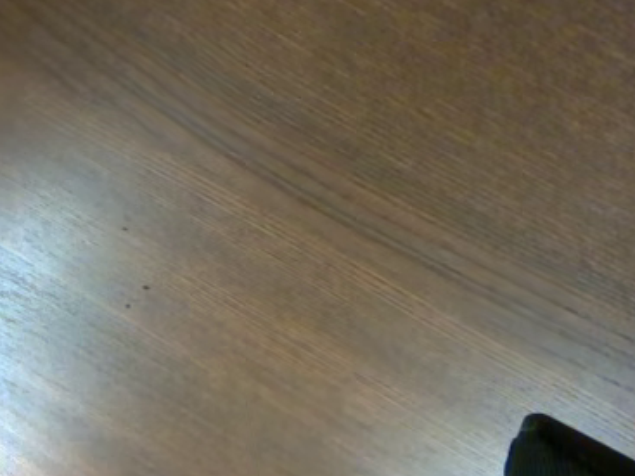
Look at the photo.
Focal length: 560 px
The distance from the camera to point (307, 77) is 24 centimetres.
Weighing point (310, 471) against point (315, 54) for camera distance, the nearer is point (315, 54).
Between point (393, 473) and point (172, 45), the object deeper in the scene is point (393, 473).
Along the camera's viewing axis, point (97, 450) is 33 centimetres out.
